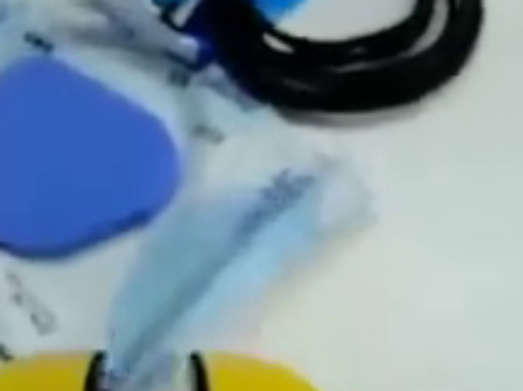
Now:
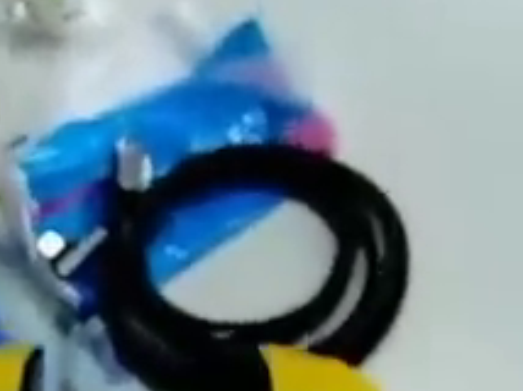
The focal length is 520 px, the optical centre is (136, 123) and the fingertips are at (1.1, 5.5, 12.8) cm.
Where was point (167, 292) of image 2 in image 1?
[281, 24]
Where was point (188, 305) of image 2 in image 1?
[303, 32]
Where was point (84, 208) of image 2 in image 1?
out of view
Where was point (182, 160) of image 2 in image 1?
out of view
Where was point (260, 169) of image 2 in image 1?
out of view
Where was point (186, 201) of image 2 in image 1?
out of view
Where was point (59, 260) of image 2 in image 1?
[172, 12]
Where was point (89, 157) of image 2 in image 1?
out of view
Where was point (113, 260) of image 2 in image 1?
[218, 11]
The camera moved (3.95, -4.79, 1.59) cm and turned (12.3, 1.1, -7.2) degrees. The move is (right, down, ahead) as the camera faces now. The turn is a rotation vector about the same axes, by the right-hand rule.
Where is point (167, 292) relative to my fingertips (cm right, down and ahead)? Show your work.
Same point in image 1: (281, 24)
Lens distortion: small
With the camera's turn undone = (281, 24) rotated by (-12.3, -1.1, 7.2) degrees = (272, 155)
Disparity in y = 155 − 292 = -137 px
Pixels from centre = 155 − 123 = 32 px
Depth = (focal length × move down − pixels from centre × move ahead) ÷ disparity = (520 × (-4.79) − 32 × 1.59) ÷ (-137) = (-2490.8 − 50.88) ÷ (-137) = -2541.68 ÷ (-137) = 18.6 cm
Right of the camera ≈ 1.1 cm
Down from the camera ≈ 6.3 cm
Offset = (right, down, depth) − fingertips = (1.1, 6.3, 18.6) − (1.1, 5.5, 12.8) = (0.0, 0.8, 5.8) cm
Is that point where the fingertips would close? no
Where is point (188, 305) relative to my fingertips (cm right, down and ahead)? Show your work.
Same point in image 1: (303, 32)
Lens distortion: too large to triangulate
Depth ≈ 17.9 cm
Right of the camera ≈ 1.9 cm
Down from the camera ≈ 6.6 cm
Offset = (right, down, depth) − fingertips = (1.9, 6.6, 17.9) − (1.1, 5.5, 12.8) = (0.8, 1.1, 5.1) cm
Is that point where the fingertips would close? no
